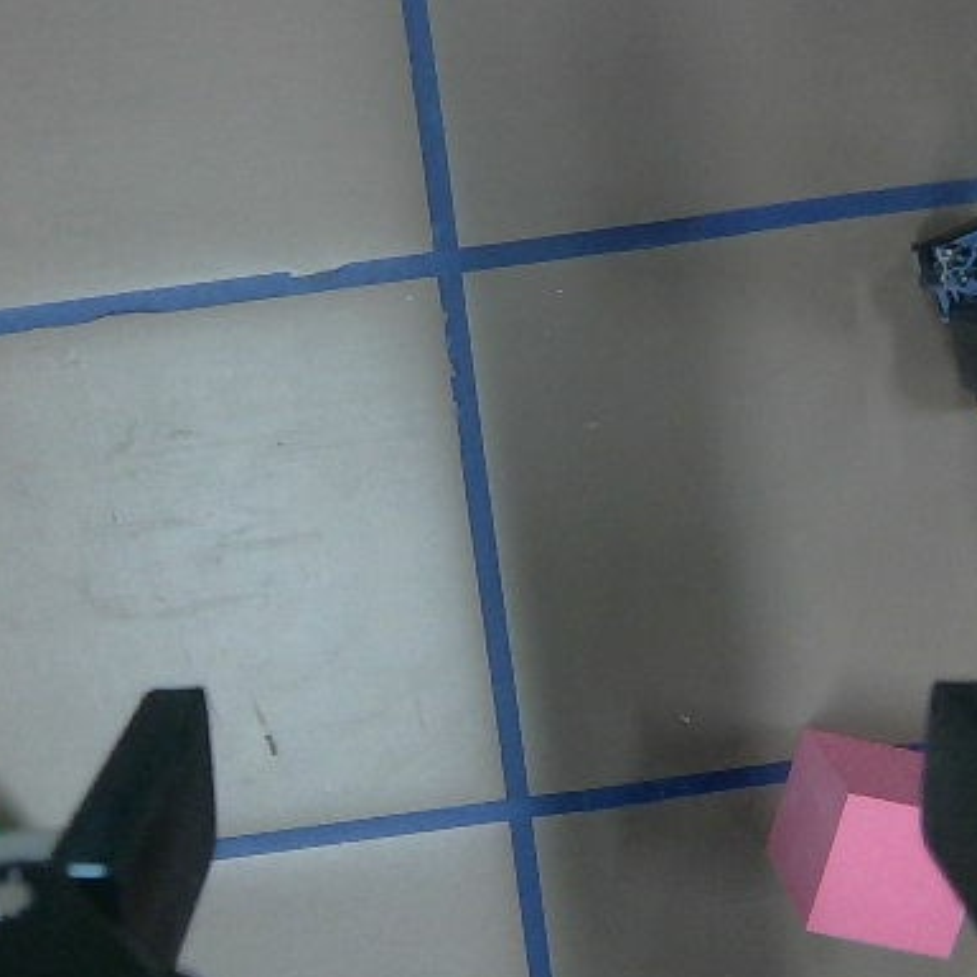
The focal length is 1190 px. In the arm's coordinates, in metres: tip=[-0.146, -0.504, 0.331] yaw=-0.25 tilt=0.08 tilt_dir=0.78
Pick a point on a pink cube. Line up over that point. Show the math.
Pink cube: at (863, 881)
Where the gripper would land: (497, 402)
Offset right in the image ≈ 0.138 m
Offset up in the image ≈ -0.184 m
Image right, in the arm's axes = (cos(yaw), sin(yaw)) = (cos(-0.25), sin(-0.25)) = (0.969, -0.247)
Image up, in the arm's axes = (-sin(yaw), cos(yaw)) = (0.247, 0.969)
Move = offset right × image right + offset up × image up = 0.138 × (0.969, -0.247) + (-0.184) × (0.247, 0.969) = (0.088, -0.212) m
Target = tip + move = (-0.146, -0.504) + (0.088, -0.212) = (-0.058, -0.716) m
Distance to move = √(0.088² + (-0.212)²) = 0.230 m
Already lined up (within 0.02 m)? 0.230 ≥ 0.02, so no
